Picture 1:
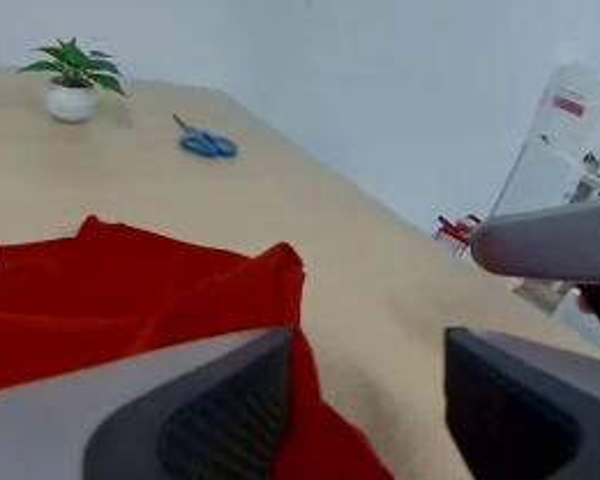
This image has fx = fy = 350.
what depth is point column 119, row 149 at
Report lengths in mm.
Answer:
359 millimeters
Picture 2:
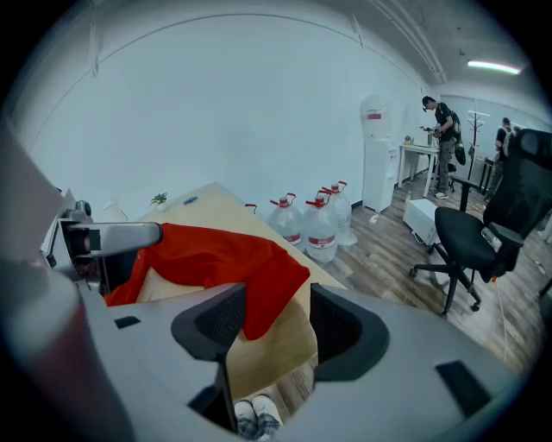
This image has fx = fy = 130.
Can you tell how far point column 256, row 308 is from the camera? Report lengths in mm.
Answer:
123 millimeters
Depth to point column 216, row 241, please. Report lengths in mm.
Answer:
211 millimeters
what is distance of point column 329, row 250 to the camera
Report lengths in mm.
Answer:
954 millimeters
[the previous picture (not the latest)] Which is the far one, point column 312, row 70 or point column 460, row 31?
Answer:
point column 460, row 31
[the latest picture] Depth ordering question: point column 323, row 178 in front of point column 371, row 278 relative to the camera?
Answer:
no
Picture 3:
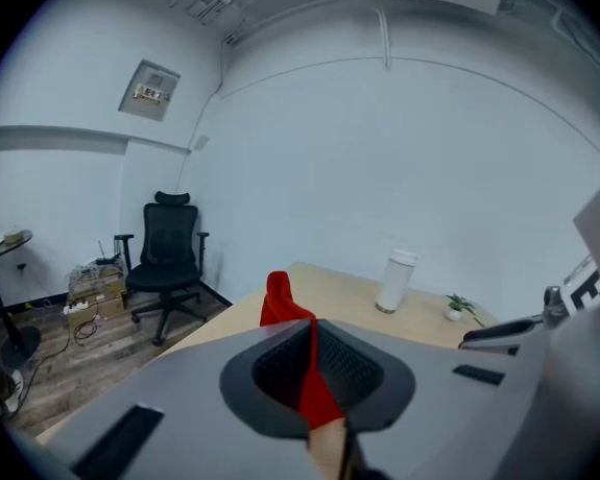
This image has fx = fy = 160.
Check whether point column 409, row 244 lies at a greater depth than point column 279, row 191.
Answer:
no
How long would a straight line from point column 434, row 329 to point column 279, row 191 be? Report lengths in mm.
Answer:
1050 millimeters
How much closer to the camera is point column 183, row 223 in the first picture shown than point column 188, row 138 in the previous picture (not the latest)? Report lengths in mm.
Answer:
382 millimeters
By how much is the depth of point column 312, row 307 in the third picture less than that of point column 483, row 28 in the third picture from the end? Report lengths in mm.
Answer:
529 millimeters
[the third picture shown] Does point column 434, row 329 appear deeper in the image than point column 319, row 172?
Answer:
no
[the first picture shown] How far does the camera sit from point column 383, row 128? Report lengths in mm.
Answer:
1008 millimeters
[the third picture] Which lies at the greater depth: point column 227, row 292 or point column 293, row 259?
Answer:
point column 227, row 292
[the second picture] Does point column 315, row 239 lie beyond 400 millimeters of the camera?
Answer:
yes
